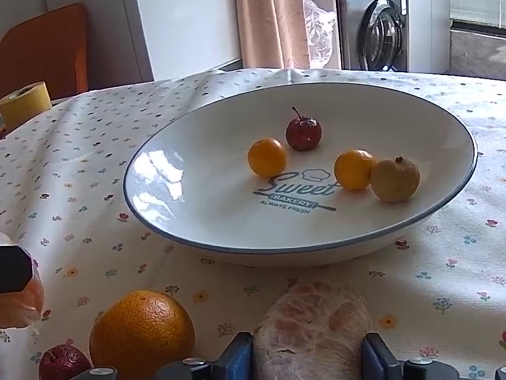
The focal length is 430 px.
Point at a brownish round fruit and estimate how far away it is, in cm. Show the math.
Location: (394, 177)
Opposite edges: (370, 185), (420, 175)
Size in the image = √((420 − 370)² + (185 − 175)²) = 51 px
Actual size ≈ 2.8 cm
Distance from the camera = focal length × actual size / size in the image = 430 × 2.8 / 51 = 23.6 cm
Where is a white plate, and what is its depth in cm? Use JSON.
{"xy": [196, 183], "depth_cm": 26.7}
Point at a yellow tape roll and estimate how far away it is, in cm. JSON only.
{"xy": [22, 103], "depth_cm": 45.4}
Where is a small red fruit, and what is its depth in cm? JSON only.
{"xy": [64, 364], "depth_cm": 14.9}
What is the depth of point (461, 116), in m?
0.341
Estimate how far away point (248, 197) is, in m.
0.256
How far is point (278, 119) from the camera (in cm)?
30.8
